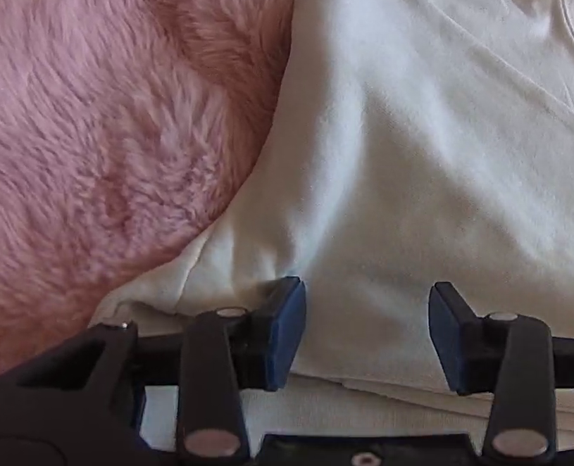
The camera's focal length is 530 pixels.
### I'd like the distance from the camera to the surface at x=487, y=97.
~22.8 centimetres

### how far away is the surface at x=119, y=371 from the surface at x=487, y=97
~20.9 centimetres

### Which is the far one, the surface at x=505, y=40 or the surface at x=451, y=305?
The surface at x=505, y=40

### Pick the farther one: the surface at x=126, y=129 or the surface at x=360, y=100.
The surface at x=360, y=100

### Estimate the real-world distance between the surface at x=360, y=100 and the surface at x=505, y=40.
~12.8 centimetres

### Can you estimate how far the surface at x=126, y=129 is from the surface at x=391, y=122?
~9.7 centimetres

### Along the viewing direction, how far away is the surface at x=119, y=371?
~8.3 centimetres

